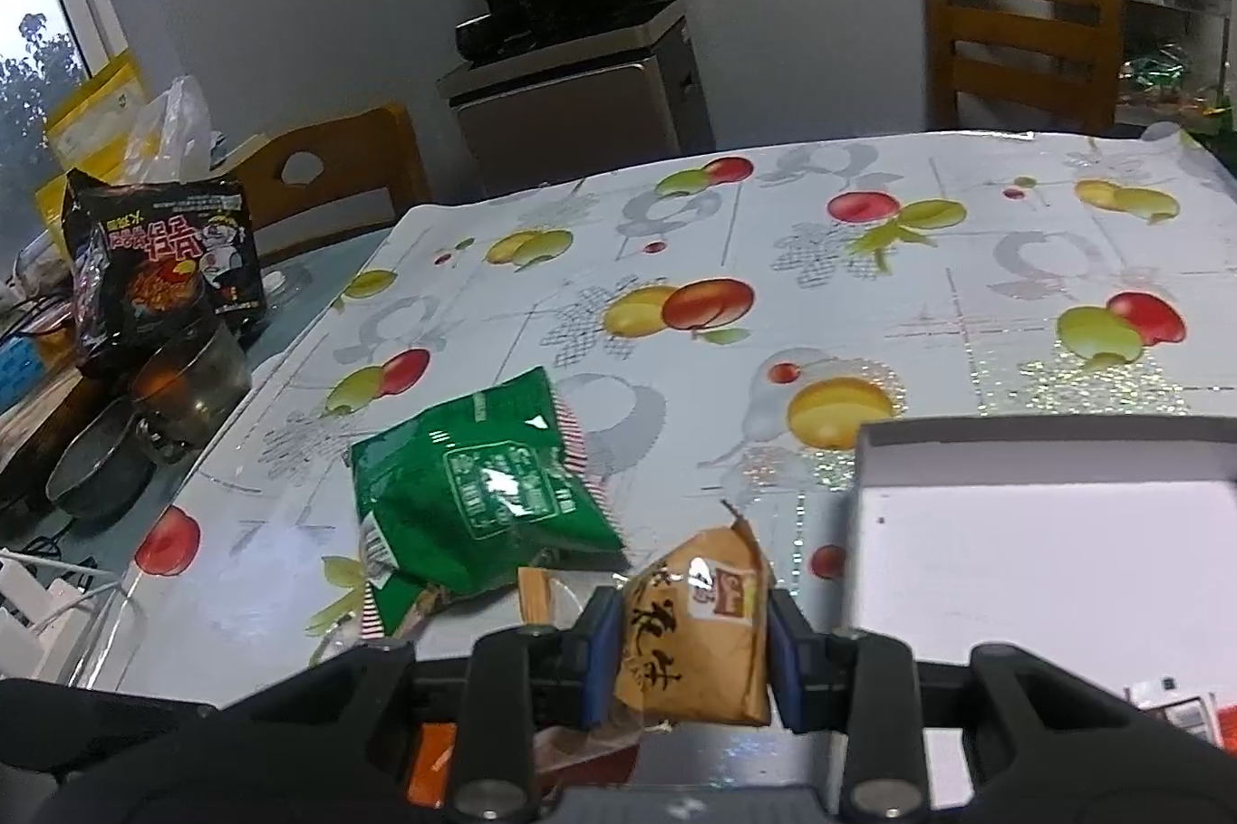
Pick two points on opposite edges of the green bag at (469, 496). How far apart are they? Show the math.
Real span ≈ 8.7 cm
Edges: (436, 405), (502, 585)
Apparent span = √((502 - 436)² + (585 - 405)²) = 192 px
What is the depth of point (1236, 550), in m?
0.216
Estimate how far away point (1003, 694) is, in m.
0.075
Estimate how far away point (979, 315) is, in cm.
36.8
